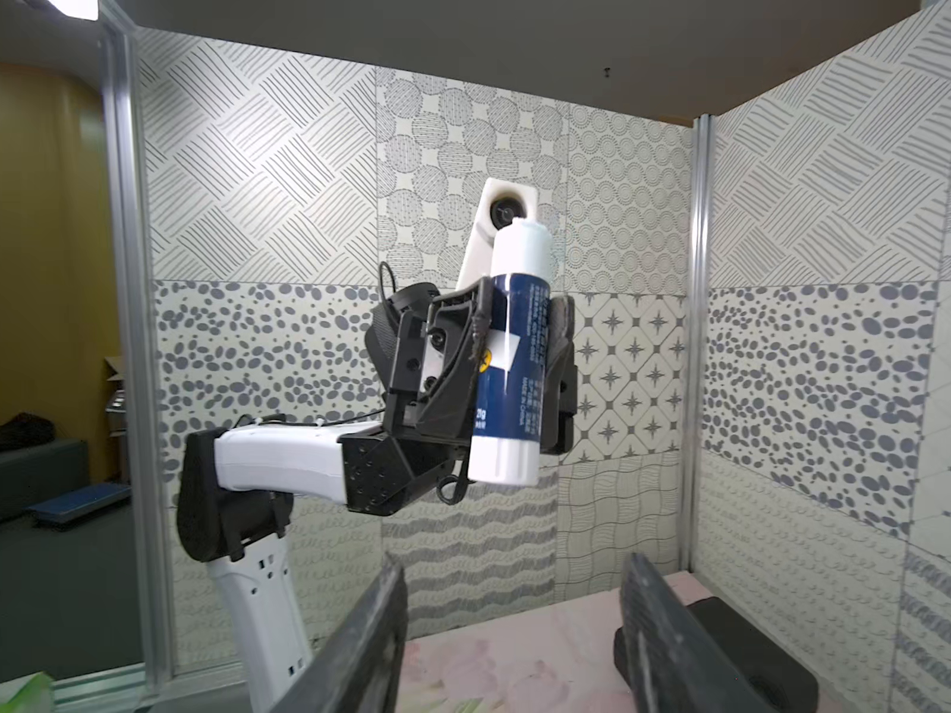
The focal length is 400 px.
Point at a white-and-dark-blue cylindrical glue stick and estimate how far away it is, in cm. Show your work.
Pixel: (510, 382)
Edges: (502, 483), (526, 220)
Size in the image = √((526 − 502)² + (483 − 220)²) = 264 px
Real size ≈ 9.2 cm
Distance from the camera = focal length × real size / size in the image = 400 × 9.2 / 264 = 13.9 cm
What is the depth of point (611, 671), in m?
0.664
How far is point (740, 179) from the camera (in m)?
0.797
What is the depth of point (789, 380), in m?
0.715
